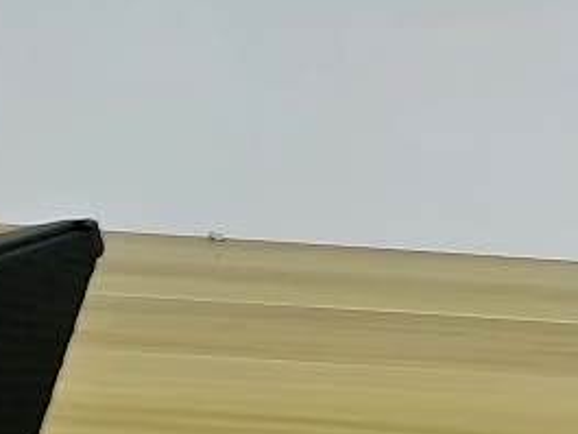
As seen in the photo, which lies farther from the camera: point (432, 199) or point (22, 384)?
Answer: Point (432, 199).
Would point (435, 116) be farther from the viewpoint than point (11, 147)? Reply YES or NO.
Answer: NO.
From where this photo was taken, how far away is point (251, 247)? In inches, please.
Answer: Approx. 27.3 inches.
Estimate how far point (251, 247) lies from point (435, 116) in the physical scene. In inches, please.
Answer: Approx. 9.0 inches.
